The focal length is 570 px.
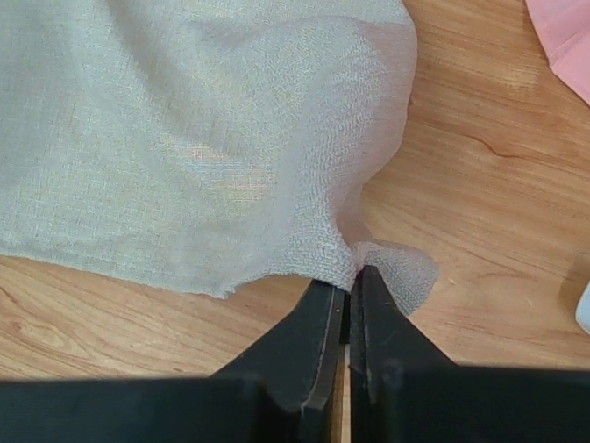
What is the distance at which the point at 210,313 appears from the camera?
31.1 cm

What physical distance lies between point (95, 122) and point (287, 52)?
11.7 cm

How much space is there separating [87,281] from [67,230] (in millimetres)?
31

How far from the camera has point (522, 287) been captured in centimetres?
29.6

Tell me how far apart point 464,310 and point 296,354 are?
0.757 feet

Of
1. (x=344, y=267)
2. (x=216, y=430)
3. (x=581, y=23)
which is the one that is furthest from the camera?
(x=581, y=23)

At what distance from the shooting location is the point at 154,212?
32.0cm

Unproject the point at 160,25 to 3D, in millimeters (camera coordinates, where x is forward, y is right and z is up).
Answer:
(332, -76, 113)

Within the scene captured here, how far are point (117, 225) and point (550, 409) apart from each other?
311mm

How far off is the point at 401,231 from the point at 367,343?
22.0 centimetres

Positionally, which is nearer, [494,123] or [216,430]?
[216,430]

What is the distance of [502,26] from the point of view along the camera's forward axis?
31.3 centimetres

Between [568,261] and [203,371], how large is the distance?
0.206 meters

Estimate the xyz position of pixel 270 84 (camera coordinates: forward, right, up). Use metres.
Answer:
(0.304, -0.012, 0.073)

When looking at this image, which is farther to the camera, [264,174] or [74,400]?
[264,174]

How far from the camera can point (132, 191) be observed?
1.060ft

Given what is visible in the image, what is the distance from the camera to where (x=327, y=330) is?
3.88 inches

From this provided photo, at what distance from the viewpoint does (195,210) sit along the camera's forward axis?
31.5 centimetres

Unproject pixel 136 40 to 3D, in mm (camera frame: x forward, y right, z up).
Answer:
(332, -90, 104)

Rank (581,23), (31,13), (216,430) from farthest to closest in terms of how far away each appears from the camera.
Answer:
1. (31,13)
2. (581,23)
3. (216,430)

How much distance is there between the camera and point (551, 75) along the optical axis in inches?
12.10

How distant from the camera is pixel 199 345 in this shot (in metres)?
0.310

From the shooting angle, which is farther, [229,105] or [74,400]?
[229,105]
